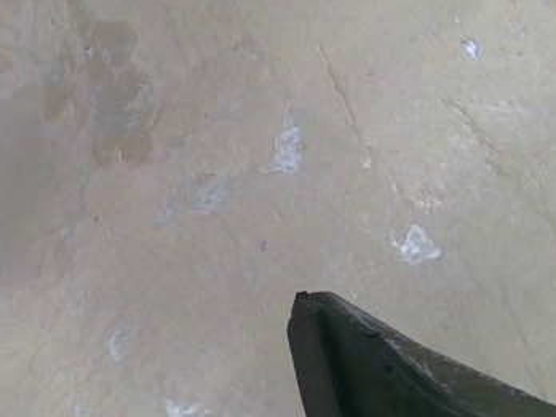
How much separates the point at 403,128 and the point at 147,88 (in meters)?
0.107

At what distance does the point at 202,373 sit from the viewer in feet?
0.943

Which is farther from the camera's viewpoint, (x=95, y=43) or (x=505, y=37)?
(x=505, y=37)

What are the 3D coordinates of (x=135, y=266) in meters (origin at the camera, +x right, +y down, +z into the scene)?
(-0.059, 0.024, 0.276)

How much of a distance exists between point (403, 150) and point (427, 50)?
4.2 centimetres

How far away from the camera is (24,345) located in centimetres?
26.7

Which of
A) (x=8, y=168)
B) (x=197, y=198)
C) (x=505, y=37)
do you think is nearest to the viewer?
(x=8, y=168)

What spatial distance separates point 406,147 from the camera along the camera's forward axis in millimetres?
301

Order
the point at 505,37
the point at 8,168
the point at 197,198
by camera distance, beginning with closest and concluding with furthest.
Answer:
the point at 8,168 < the point at 197,198 < the point at 505,37

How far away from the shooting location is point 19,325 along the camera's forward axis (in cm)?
26.6

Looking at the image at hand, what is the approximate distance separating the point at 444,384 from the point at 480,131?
224 millimetres

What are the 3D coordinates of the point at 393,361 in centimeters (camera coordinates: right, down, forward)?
(1.6, 2.3, 10.8)

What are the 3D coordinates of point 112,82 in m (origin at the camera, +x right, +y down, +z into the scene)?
(-0.066, -0.051, 0.267)

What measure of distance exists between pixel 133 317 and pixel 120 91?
0.092m

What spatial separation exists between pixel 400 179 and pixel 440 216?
2.4 cm

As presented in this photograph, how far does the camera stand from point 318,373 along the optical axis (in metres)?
0.144

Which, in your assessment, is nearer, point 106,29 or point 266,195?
point 106,29

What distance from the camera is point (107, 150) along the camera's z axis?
0.883ft

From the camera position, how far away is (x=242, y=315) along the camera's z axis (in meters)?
0.289

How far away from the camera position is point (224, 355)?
11.38 inches

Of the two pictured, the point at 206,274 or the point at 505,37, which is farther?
the point at 505,37

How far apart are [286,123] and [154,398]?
0.126 metres

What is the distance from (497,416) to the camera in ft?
0.291
